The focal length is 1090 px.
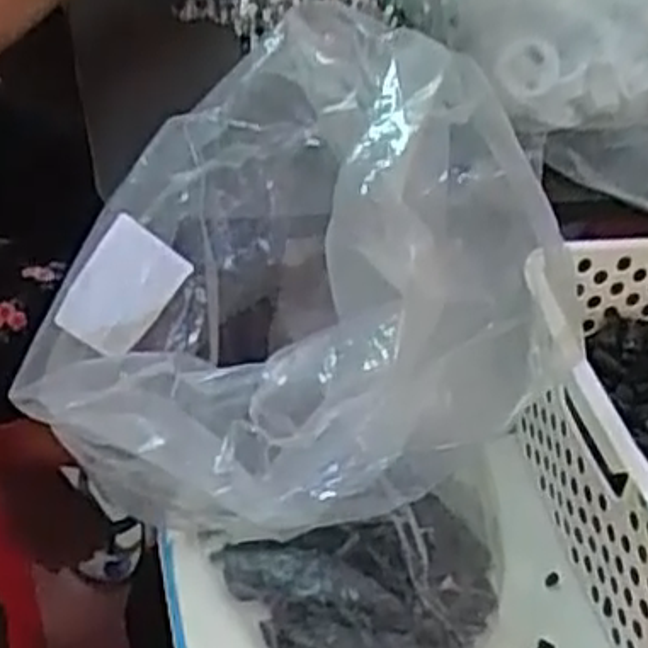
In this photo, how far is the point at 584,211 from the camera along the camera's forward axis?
642 mm

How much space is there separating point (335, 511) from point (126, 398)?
0.12 metres

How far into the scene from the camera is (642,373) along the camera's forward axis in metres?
0.56

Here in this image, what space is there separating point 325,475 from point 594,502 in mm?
153

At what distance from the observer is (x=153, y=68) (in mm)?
900

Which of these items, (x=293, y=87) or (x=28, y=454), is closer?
(x=293, y=87)

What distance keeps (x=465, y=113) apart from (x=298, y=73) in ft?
0.43

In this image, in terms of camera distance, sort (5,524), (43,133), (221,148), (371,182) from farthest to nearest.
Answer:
(5,524) > (43,133) > (221,148) > (371,182)

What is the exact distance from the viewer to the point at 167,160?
54.3cm

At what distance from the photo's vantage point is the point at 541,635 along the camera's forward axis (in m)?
0.51

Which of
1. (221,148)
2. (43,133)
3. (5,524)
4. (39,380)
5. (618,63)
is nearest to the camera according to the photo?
(39,380)

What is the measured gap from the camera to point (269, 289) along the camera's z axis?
575mm

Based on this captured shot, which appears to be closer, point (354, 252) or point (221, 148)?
point (354, 252)

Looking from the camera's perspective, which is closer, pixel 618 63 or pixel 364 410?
pixel 364 410

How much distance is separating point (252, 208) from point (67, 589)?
794 mm

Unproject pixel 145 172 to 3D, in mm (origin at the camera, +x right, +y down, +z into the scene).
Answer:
(-88, -75, 538)

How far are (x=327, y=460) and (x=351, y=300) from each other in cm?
6.2

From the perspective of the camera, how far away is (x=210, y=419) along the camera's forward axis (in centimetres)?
47.5

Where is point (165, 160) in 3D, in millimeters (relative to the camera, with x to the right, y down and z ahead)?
(-79, -81, 543)

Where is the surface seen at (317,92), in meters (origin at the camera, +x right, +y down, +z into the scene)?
(-0.003, -0.109, 0.512)

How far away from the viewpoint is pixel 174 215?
1.810 ft

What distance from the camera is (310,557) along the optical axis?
480 mm

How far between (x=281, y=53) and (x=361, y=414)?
0.23 meters
